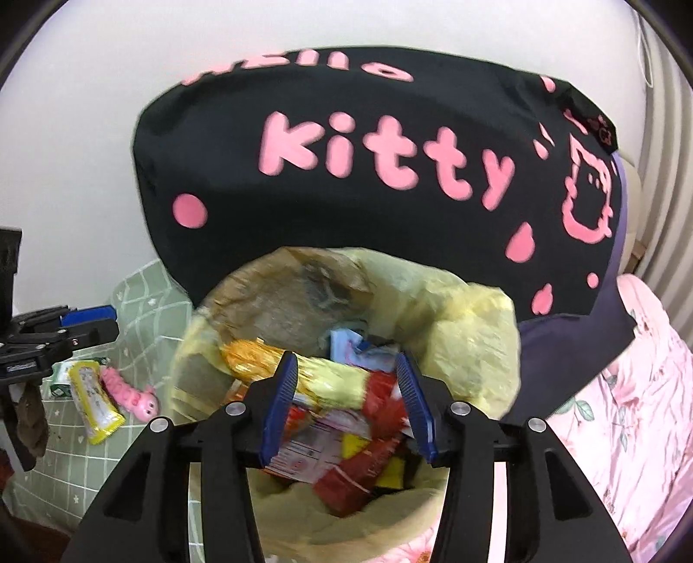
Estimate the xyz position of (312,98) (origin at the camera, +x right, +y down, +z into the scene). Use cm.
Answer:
(-3.2, -18.2, 20.5)

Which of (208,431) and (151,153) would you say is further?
(151,153)

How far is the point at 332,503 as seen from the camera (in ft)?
0.437

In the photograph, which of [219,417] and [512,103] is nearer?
[219,417]

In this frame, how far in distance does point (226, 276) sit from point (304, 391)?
5.55 inches

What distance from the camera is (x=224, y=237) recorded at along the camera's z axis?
0.230m

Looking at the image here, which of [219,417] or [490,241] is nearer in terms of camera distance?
[219,417]

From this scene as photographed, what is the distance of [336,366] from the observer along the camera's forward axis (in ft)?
0.636

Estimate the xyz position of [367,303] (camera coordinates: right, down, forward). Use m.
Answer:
(0.018, 0.011, 0.230)

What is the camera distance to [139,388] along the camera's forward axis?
25.9 cm

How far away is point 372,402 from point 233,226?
19.1 centimetres

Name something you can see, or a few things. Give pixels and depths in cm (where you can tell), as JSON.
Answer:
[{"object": "pink caterpillar toy", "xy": [130, 390], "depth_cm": 23.2}, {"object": "yellow-edged wrapper", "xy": [93, 403]}, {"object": "yellow trash bag", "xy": [472, 347], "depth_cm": 13.2}, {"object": "pink floral quilt", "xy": [620, 412]}, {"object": "green-white packet", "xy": [59, 383]}]

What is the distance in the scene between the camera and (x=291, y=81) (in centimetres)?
20.1

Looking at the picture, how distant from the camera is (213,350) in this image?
19.2 cm

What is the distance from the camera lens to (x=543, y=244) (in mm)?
346

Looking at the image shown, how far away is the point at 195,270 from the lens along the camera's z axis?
0.243m

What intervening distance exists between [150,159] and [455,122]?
323mm

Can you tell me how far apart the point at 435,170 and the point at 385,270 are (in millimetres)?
124
